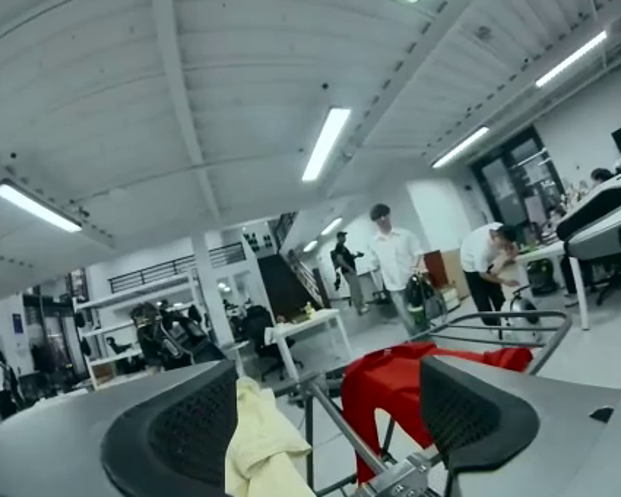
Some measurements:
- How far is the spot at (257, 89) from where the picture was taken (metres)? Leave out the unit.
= 1.699
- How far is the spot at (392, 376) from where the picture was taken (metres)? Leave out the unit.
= 0.472
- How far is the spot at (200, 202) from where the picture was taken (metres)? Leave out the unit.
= 3.209
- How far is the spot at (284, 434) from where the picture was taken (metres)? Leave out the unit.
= 0.351
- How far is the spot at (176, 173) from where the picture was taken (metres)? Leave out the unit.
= 2.230
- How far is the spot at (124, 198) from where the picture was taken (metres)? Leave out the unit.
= 2.341
